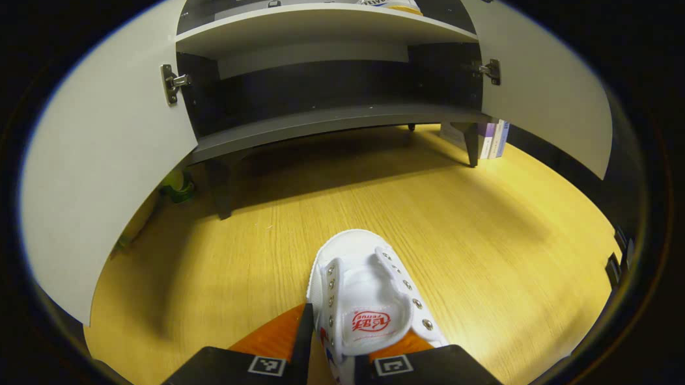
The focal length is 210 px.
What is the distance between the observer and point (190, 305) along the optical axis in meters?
0.149

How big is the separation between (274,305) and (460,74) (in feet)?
1.650

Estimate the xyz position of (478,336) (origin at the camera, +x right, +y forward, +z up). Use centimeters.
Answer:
(13.1, 11.3, -14.4)

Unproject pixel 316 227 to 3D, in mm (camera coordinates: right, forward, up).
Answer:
(-32, 252, -50)

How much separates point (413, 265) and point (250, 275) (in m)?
0.174

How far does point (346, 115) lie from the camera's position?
0.784 feet

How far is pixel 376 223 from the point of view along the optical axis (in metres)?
0.253

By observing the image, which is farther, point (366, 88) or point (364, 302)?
point (366, 88)

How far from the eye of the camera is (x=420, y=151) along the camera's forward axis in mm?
425

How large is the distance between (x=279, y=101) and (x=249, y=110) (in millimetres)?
75

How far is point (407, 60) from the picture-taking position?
440 mm

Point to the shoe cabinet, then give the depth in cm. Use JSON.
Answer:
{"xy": [330, 113], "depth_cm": 25.5}

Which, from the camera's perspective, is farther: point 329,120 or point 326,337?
point 329,120

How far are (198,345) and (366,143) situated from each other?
50.4cm

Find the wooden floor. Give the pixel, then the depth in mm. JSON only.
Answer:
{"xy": [486, 232], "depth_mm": 222}

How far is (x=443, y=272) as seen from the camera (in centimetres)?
18.3

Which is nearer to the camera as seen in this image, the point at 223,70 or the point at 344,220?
the point at 344,220

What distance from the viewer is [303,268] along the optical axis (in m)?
0.199

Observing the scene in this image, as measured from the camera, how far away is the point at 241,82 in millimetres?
382

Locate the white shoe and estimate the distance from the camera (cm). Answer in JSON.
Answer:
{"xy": [363, 298], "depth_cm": 12.2}
